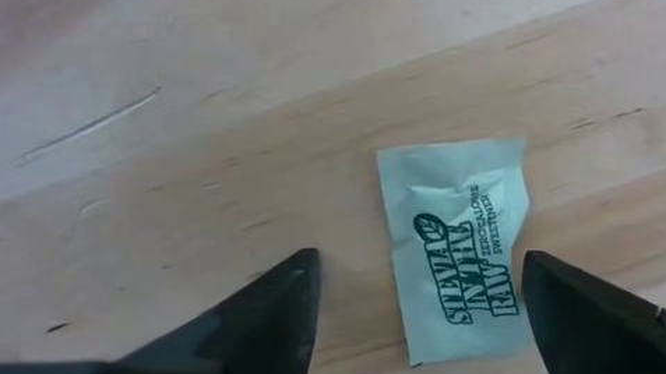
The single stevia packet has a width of 2.9 centimeters.
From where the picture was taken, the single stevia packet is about 10.8 centimeters away.
